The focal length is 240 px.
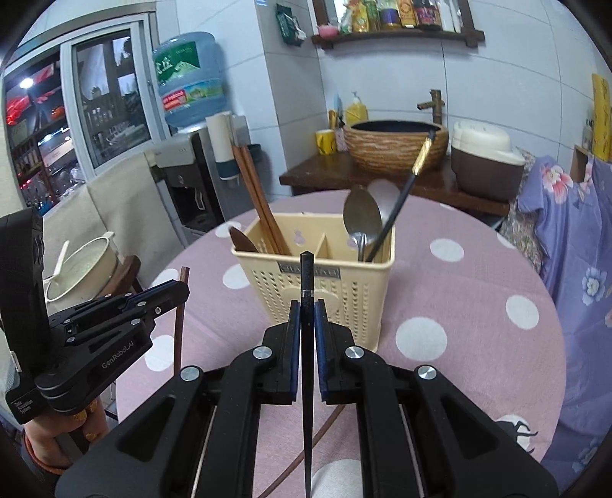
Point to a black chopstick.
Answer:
(402,199)

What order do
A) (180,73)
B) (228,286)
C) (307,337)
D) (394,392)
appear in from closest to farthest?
(394,392)
(307,337)
(228,286)
(180,73)

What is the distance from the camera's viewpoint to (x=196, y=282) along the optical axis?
42.2 cm

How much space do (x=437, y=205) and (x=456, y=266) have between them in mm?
226

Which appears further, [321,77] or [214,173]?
[321,77]

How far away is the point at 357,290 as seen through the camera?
188 millimetres

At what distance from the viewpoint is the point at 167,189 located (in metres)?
0.923

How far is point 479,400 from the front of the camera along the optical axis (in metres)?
0.170

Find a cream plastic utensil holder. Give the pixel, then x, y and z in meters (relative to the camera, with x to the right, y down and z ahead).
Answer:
(325, 284), at (0.016, 0.031, 0.195)

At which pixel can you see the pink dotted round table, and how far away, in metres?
(459, 307), 0.282 metres

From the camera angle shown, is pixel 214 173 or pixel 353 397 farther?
pixel 214 173

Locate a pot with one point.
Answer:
(84,264)

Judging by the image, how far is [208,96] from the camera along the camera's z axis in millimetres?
679

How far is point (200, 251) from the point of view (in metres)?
0.510

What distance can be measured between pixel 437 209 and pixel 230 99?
2.865 ft

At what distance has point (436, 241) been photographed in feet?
1.339

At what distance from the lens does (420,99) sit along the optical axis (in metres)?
0.783

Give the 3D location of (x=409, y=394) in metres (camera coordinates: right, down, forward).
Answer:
(0.035, 0.051, 0.063)

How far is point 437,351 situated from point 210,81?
99.3cm

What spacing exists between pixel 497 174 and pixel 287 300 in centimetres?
59.4

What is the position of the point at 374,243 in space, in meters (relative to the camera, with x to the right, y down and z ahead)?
(0.063, -0.003, 0.212)
